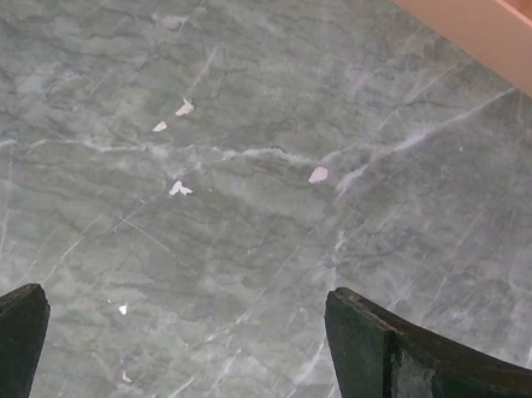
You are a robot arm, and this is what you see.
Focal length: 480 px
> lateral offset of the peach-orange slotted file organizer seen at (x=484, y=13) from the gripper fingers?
13.5 centimetres to the right
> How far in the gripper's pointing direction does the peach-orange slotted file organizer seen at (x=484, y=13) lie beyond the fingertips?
14.1 centimetres
